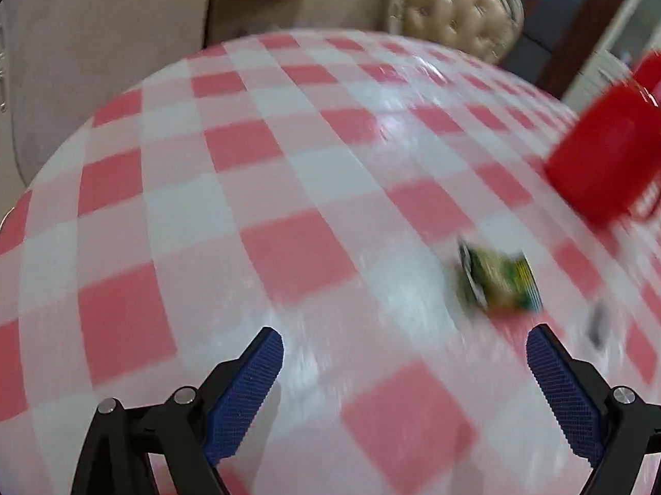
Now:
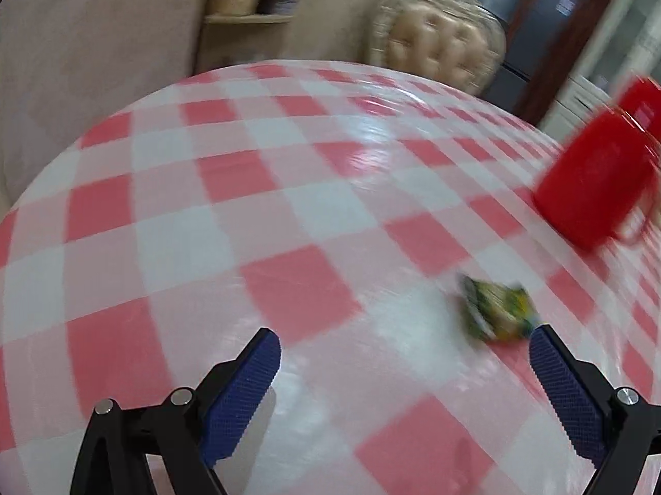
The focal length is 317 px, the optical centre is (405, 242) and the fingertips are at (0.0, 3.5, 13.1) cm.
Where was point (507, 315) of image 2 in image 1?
[505, 287]
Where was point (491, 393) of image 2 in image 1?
[483, 365]
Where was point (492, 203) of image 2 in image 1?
[500, 171]
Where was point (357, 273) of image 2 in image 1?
[357, 236]
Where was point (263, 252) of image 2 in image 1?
[266, 216]
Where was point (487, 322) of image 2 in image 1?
[483, 292]
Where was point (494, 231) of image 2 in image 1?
[500, 200]
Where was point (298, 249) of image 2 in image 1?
[299, 213]
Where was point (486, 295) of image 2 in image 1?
[483, 266]
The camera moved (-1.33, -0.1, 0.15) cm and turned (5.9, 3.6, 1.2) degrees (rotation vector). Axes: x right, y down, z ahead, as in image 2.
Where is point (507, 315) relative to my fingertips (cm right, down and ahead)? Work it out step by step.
Match in image 1: (505, 287)
Lens distortion: too large to triangulate
Depth ≈ 18.9 cm
Right of the camera ≈ 6.5 cm
Down from the camera ≈ 4.6 cm
From the fingertips = (right, down, depth) − fingertips = (6.5, 4.6, 18.9) − (0.0, 3.5, 13.1) = (6.5, 1.1, 5.8) cm
Between the fingers? no
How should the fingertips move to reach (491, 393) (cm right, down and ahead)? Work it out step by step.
Match in image 1: (483, 365)
Lens distortion: too large to triangulate
Depth ≈ 16.6 cm
Right of the camera ≈ 5.0 cm
Down from the camera ≈ 8.8 cm
From the fingertips = (right, down, depth) − fingertips = (5.0, 8.8, 16.6) − (0.0, 3.5, 13.1) = (5.0, 5.3, 3.5) cm
Between the fingers? no
